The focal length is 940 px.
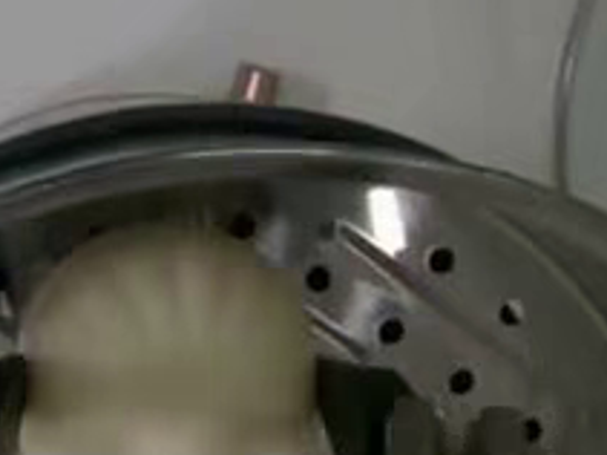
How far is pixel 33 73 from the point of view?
0.354 meters

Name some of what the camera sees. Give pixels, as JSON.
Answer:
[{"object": "bun", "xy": [162, 344]}]

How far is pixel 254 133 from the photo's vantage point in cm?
17.8

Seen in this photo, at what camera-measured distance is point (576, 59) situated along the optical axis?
1.369 ft

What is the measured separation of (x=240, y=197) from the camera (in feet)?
0.786

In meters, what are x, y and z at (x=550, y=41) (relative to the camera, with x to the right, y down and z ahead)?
(0.101, -0.078, 0.413)

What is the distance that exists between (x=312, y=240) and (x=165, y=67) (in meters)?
0.148

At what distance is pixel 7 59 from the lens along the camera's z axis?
0.350 m

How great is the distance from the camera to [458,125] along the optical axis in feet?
1.340

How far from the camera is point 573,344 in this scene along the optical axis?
273 millimetres

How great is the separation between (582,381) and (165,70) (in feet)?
0.616

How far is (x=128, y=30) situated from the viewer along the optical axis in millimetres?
360

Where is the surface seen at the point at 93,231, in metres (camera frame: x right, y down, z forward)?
(-0.055, 0.001, 0.242)
